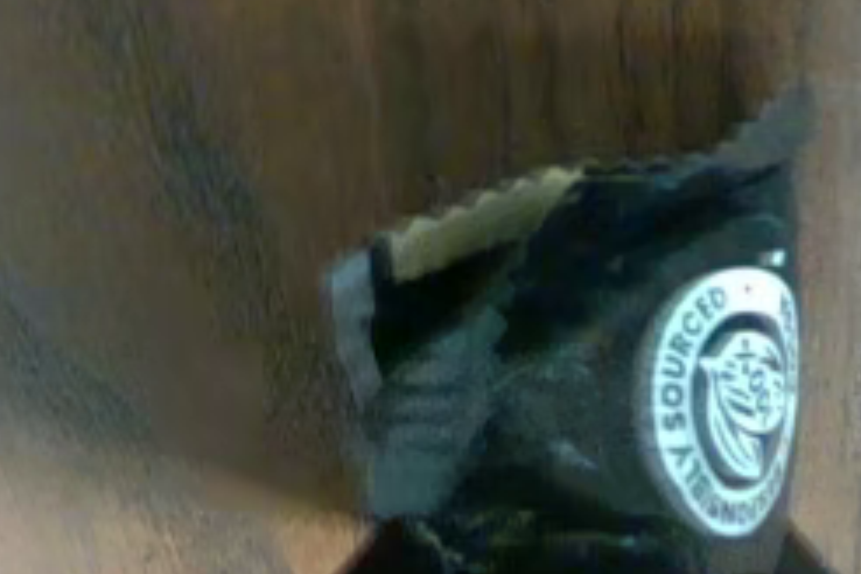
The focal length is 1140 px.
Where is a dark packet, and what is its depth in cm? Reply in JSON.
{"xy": [565, 316], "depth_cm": 7.0}
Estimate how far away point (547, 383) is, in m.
0.07
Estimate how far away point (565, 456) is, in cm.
7.1
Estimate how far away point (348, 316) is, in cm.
7.7
